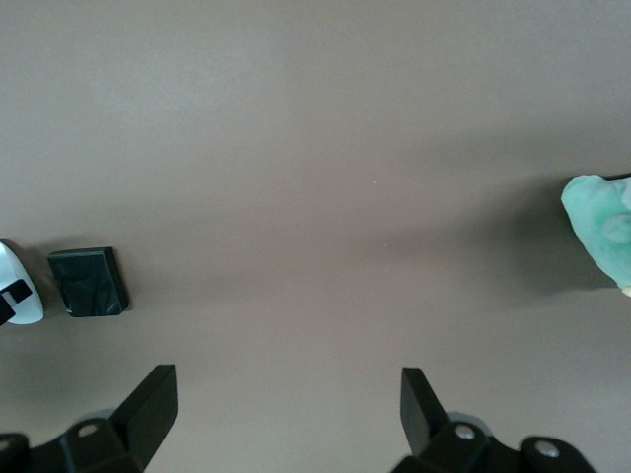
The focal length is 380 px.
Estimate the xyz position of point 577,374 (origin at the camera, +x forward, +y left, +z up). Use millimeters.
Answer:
(450, -309, -163)

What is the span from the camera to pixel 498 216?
0.394 m

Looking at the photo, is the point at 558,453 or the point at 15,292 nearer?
the point at 558,453

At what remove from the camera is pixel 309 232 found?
0.418m

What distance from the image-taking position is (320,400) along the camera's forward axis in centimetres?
49.6

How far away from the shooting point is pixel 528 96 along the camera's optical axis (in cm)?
35.3

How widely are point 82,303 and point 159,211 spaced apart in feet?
0.510

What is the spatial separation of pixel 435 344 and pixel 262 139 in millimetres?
307

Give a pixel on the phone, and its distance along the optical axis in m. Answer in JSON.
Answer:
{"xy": [89, 281], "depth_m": 0.445}

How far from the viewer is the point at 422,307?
1.435 ft

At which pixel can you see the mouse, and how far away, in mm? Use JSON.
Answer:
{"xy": [19, 292], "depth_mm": 446}

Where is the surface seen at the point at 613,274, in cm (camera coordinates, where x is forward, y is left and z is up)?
(36.3, -28.4, -3.5)

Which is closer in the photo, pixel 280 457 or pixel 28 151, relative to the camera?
pixel 28 151

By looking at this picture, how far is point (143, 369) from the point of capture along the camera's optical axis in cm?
50.3

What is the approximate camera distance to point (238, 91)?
37.4 cm

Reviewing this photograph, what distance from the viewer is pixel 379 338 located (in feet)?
1.496

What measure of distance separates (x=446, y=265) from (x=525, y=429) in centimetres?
25.7

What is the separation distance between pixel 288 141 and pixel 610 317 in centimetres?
40.4

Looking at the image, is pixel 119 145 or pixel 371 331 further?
pixel 371 331
